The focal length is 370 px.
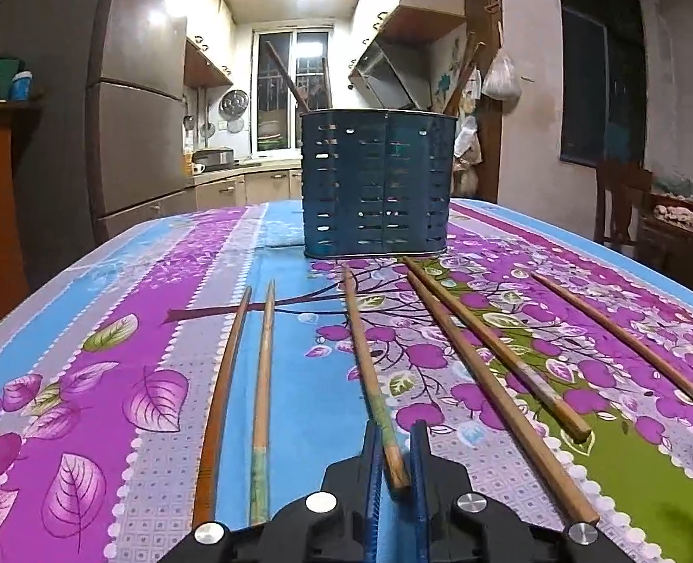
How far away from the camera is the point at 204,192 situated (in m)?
1.739

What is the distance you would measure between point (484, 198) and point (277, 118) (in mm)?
2620

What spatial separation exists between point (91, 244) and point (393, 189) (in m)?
0.824

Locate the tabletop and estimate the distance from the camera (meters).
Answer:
(98, 383), 0.165 meters

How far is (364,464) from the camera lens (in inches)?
3.56

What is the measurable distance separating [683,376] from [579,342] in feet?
0.237

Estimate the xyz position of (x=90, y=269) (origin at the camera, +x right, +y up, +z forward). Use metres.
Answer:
(-0.339, 0.030, 0.396)

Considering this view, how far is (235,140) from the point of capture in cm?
329.6

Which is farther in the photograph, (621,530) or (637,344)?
(637,344)

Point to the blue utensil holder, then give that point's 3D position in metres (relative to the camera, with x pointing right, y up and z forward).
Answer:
[375,183], at (0.025, 0.090, 0.325)

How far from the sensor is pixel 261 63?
125.13 inches

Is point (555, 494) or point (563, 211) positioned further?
point (563, 211)

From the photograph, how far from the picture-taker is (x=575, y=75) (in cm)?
142.7

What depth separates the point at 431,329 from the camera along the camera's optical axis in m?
0.209

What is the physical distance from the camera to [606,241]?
162.8cm

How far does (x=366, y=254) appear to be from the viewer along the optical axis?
350mm

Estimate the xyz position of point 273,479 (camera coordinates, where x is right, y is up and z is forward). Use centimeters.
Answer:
(-2.7, -6.7, 11.1)

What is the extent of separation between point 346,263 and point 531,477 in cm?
25.4

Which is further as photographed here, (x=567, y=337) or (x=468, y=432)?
(x=567, y=337)
